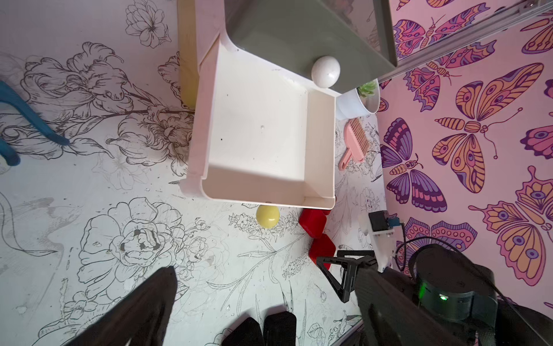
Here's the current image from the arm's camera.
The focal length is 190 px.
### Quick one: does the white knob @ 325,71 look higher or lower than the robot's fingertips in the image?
higher

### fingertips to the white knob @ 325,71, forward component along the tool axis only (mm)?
147

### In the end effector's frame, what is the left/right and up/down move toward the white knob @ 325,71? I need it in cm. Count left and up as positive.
(-5.7, 8.3)

